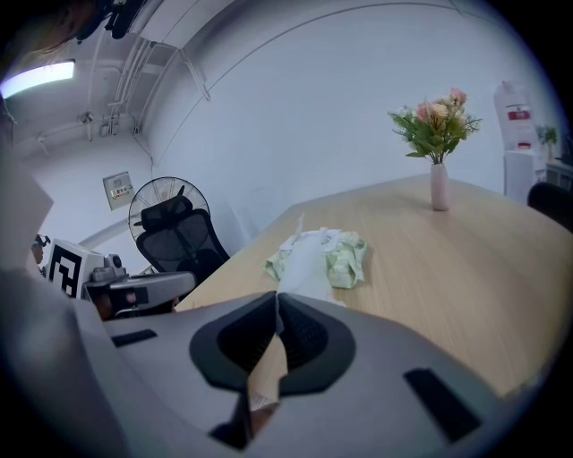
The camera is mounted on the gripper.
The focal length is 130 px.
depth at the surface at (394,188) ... 53.8cm
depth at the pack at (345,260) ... 17.8cm
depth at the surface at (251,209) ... 127.2cm
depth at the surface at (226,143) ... 107.0cm
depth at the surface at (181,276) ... 14.0cm
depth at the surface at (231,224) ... 147.9cm
